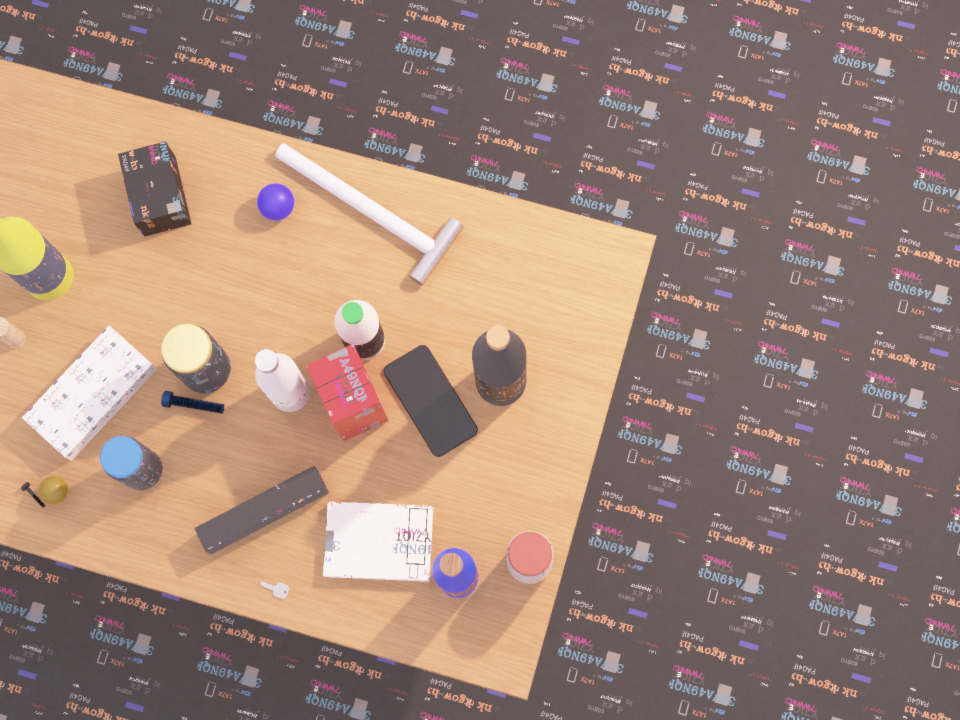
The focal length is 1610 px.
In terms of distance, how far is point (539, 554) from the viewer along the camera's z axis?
223.9cm

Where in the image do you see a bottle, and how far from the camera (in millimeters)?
(281, 381), 2255 millimeters

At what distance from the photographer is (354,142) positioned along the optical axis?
314.5cm

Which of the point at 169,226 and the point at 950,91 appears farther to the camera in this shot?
the point at 950,91

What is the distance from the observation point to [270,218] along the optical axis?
2.44 m

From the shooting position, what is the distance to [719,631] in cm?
293.3

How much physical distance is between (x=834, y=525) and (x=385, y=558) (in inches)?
39.55

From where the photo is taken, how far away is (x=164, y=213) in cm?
241.0

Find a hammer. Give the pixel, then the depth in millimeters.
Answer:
(379, 214), 2448 millimeters

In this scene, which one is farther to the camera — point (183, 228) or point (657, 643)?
point (657, 643)

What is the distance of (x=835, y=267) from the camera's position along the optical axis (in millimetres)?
3068

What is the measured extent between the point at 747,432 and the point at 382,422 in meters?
0.89

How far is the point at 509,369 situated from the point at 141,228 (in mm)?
633

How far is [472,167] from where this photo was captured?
3.13 metres

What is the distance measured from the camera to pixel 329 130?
3.15 metres

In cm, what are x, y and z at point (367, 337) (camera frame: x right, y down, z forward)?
(-16.1, -3.2, 230.4)

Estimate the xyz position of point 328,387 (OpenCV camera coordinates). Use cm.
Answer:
(-21.3, 3.9, 226.5)

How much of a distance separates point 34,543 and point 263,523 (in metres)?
0.35

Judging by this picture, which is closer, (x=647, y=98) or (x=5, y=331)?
(x=5, y=331)
